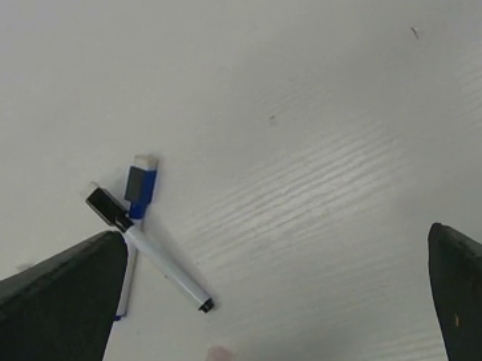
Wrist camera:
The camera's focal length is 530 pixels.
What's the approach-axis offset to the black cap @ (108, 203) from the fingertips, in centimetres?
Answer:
11.7 centimetres ahead.
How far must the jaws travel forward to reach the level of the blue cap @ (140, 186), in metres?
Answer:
I'd say 0.122 metres.
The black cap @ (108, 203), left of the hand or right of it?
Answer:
The answer is left.
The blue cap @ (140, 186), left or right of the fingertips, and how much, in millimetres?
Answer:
About 90 millimetres left.
